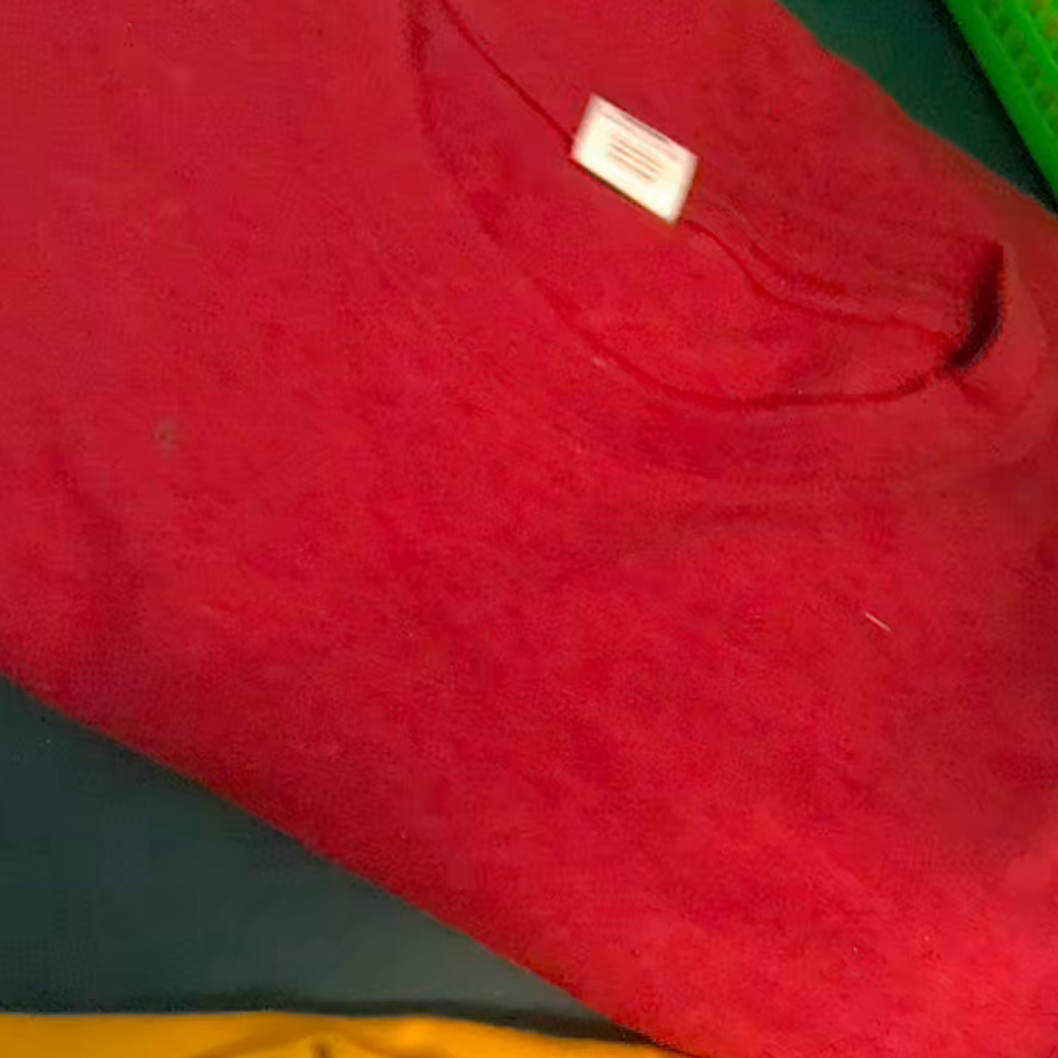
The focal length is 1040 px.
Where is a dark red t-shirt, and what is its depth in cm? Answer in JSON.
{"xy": [662, 574], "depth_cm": 21.0}
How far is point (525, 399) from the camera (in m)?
0.210
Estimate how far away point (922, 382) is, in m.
0.242
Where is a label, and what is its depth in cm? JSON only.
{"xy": [631, 156], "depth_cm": 23.2}
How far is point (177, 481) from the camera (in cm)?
18.6
